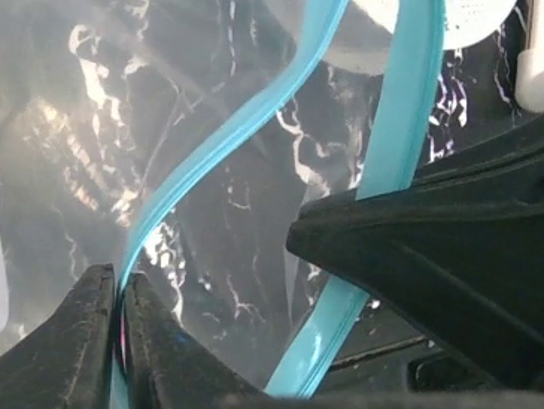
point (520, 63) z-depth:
58.2 cm
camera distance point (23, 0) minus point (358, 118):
-13.9 cm
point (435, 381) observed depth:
46.2 cm
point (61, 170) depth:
36.0 cm
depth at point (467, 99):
56.0 cm
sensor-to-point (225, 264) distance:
42.0 cm
